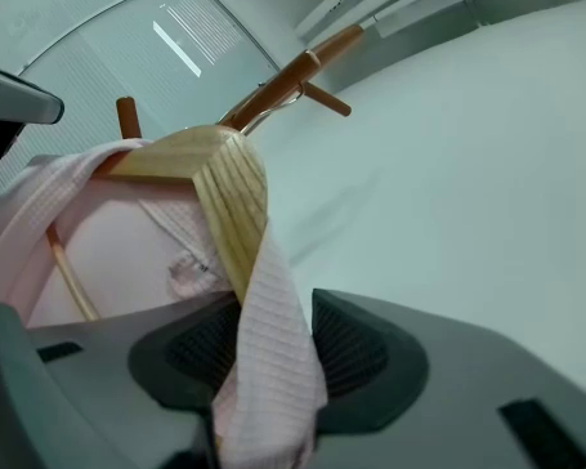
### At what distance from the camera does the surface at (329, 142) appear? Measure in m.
Close to 0.635 m.

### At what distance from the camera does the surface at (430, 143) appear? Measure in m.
Close to 0.305 m.

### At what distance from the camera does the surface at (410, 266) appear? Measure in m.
Close to 0.230 m.

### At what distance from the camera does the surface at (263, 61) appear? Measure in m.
Close to 0.851 m.

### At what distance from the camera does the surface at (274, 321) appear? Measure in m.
Close to 0.089 m.

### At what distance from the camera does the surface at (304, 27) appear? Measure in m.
Close to 0.779 m.

